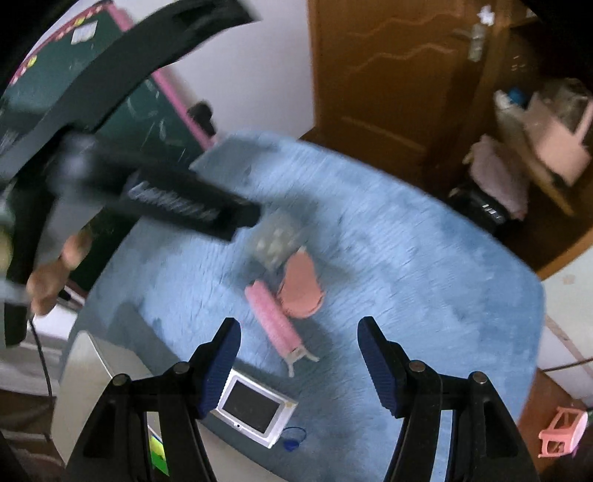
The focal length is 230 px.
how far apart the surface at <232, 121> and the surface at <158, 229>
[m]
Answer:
0.741 m
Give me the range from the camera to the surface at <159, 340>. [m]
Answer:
0.233 m
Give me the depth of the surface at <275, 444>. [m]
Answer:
0.178 m
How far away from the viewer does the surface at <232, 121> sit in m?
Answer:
0.804 m
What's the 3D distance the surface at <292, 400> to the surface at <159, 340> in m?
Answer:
0.176 m
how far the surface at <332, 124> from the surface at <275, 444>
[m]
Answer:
1.484 m
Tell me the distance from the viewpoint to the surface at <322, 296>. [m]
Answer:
0.231 m
